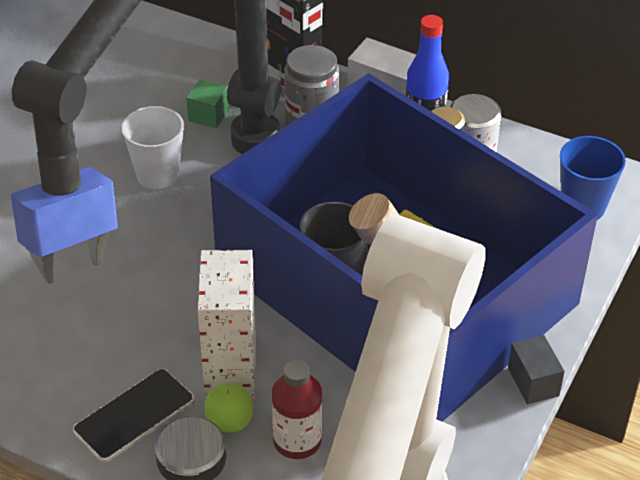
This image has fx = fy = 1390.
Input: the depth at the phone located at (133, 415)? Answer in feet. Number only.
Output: 5.7
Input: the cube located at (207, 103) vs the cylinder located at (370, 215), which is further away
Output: cube
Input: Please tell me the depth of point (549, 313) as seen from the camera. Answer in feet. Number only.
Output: 5.9
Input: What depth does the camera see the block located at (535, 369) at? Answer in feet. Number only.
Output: 5.7
